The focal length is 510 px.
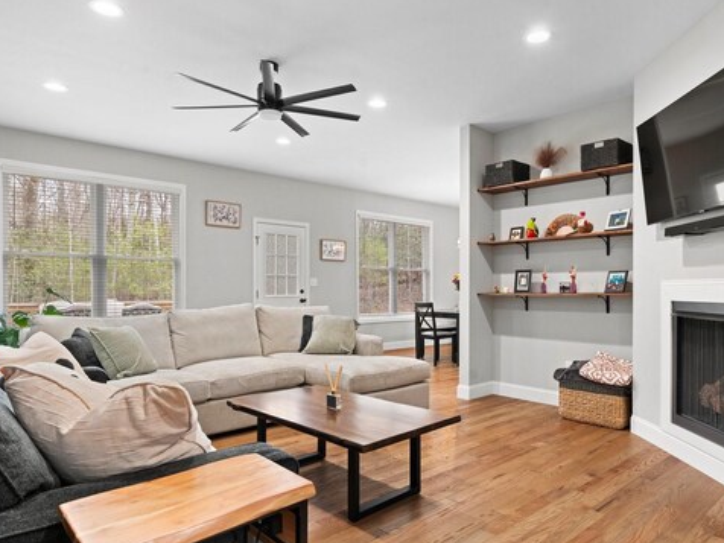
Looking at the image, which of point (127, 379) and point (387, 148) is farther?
point (387, 148)

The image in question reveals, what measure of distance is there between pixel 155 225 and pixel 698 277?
5548mm

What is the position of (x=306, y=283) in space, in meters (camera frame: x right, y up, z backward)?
(-0.81, -0.19, -7.56)

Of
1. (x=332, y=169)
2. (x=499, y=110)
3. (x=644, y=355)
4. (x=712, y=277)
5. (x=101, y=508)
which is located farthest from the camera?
(x=332, y=169)

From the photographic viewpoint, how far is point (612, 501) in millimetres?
2443

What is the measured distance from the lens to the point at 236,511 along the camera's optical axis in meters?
1.05

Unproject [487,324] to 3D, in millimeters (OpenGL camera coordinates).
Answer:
(1255, -534, -4961)

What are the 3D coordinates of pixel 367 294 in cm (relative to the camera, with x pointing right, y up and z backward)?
(10, -39, -843)

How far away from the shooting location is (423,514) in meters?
2.37

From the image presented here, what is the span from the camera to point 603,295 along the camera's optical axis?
3954mm

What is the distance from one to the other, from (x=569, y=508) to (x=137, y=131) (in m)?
5.04

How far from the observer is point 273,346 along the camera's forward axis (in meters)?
4.85

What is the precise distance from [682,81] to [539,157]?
1.56 metres

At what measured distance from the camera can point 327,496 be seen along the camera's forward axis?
2.61m

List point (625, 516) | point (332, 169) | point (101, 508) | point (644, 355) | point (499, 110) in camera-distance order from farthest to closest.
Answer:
point (332, 169) → point (499, 110) → point (644, 355) → point (625, 516) → point (101, 508)

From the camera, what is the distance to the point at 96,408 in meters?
1.30

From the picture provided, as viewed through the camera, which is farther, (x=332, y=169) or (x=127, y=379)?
(x=332, y=169)

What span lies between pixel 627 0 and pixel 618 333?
8.30ft

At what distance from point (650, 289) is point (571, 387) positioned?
1.03 meters

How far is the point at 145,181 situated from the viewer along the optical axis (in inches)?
238

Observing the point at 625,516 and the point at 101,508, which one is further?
the point at 625,516

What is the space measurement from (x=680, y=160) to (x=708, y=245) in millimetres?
528

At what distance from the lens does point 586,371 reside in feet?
12.9
